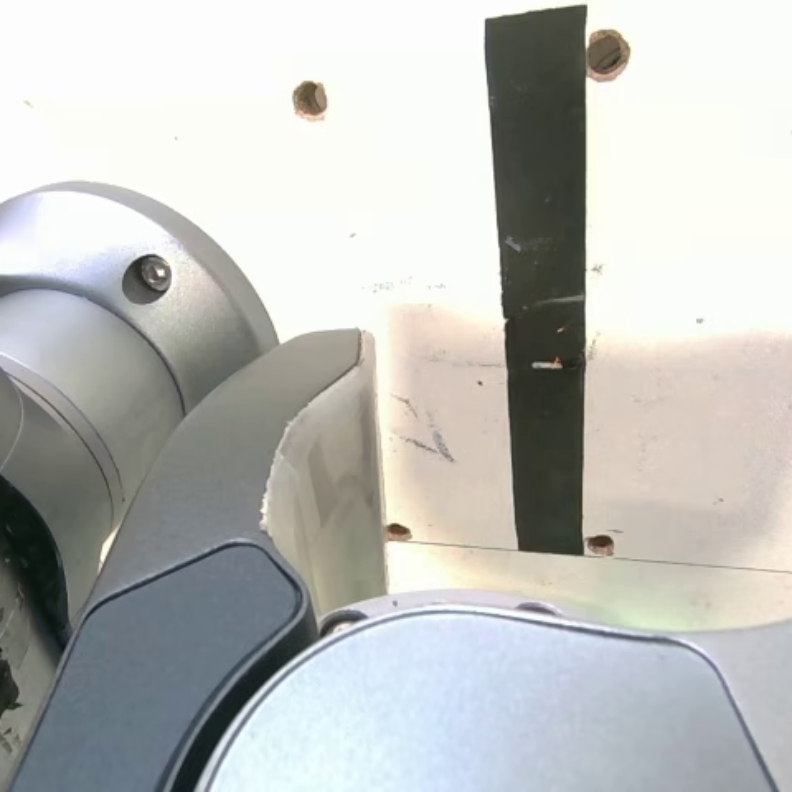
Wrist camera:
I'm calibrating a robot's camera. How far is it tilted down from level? 55°
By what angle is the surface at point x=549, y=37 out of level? 1°
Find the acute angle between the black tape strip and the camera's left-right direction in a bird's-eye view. 82°
